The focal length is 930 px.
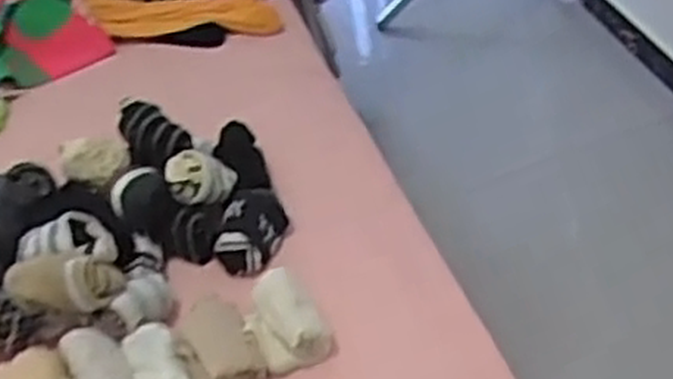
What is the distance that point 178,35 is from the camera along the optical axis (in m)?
1.35

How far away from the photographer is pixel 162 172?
1.00 metres

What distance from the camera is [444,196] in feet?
6.02

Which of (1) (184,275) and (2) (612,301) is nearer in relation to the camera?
(1) (184,275)

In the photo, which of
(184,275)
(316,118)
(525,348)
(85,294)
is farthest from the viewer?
(525,348)

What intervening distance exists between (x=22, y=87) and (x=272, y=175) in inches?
17.20

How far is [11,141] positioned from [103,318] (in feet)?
1.50

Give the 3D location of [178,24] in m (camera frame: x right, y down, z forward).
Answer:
(-0.228, -0.239, 1.355)

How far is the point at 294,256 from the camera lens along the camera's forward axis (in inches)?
38.65

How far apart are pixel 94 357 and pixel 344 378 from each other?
238 mm

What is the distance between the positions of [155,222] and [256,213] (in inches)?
4.34

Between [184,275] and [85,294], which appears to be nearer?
[85,294]

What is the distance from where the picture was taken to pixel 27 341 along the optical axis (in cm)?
95.6

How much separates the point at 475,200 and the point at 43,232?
1.05 meters

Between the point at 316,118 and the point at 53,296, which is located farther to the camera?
the point at 316,118

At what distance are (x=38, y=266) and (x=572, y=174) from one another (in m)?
1.27

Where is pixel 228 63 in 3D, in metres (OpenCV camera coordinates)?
(-0.149, -0.175, 1.298)

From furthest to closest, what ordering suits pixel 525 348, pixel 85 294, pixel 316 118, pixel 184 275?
pixel 525 348 → pixel 316 118 → pixel 184 275 → pixel 85 294

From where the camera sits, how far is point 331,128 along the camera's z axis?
1254 millimetres

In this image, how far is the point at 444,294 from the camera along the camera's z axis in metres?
0.98

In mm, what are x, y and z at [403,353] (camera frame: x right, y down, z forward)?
(66, 161, 916)

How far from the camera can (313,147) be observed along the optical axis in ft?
3.98

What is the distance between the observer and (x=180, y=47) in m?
1.33
